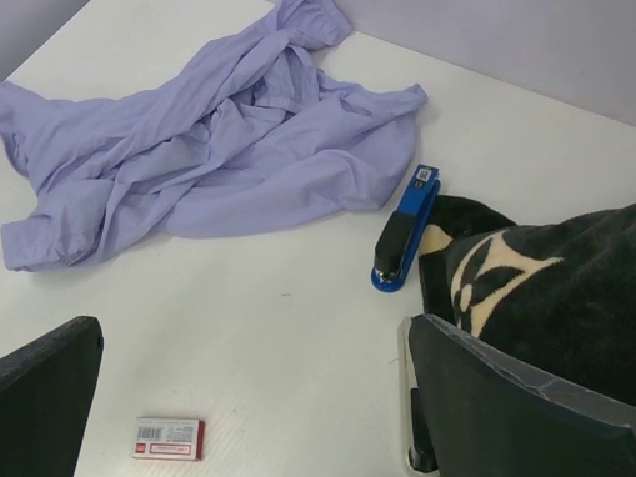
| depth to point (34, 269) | 596 millimetres |
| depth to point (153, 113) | 616 millimetres |
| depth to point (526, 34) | 659 millimetres |
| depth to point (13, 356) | 103 millimetres |
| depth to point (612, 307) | 376 millimetres |
